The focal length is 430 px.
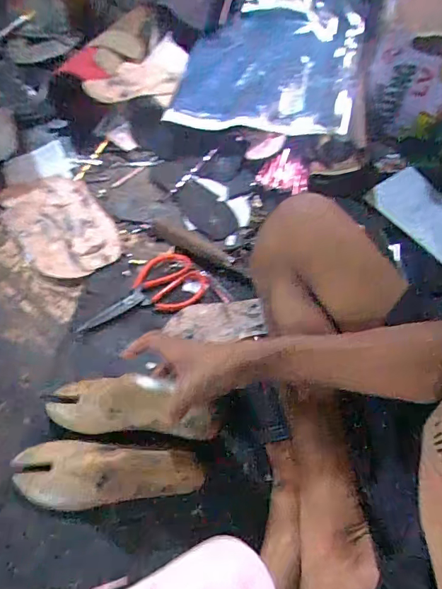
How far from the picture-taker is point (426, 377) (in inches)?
16.77

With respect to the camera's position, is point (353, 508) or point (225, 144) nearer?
point (353, 508)

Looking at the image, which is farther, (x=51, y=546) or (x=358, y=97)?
(x=358, y=97)

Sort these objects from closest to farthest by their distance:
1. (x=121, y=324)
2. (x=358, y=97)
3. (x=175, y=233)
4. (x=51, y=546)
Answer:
(x=51, y=546)
(x=121, y=324)
(x=175, y=233)
(x=358, y=97)

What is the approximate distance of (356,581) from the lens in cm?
42.4

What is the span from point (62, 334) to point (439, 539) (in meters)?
0.55

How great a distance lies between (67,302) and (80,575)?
38.8 cm

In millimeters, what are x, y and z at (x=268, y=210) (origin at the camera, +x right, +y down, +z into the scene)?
(87, -155, 818)

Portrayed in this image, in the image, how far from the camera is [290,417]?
503 millimetres

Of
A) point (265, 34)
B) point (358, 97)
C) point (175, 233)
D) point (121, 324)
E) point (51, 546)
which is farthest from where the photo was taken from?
point (265, 34)

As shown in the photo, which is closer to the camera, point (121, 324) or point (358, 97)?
point (121, 324)

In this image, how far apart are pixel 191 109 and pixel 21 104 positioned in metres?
0.35

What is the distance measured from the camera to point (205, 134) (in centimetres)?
85.9

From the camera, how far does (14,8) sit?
1.31 m

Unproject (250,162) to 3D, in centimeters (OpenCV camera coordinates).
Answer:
(5.5, -25.1, 84.0)

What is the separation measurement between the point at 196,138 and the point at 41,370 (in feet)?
1.71

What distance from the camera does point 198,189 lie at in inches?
32.83

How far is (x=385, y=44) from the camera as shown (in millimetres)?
824

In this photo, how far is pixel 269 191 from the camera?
828 mm

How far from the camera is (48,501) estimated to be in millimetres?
510

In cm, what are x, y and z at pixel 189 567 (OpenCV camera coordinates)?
(-2.3, 19.7, 30.1)

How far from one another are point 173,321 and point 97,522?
0.30 meters

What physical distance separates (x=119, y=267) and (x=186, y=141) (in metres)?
0.30
